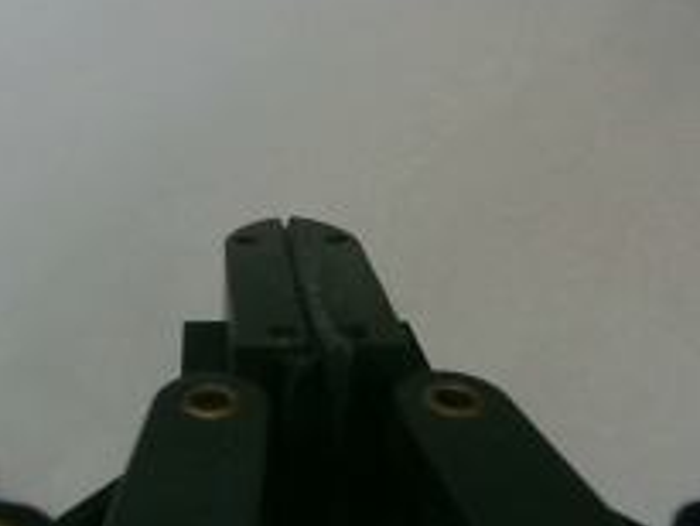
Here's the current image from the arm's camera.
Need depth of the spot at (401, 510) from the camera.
7.6 cm
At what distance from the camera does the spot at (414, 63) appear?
26.2 cm
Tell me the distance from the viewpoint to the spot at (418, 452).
6.9 cm
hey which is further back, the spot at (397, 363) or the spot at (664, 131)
the spot at (664, 131)
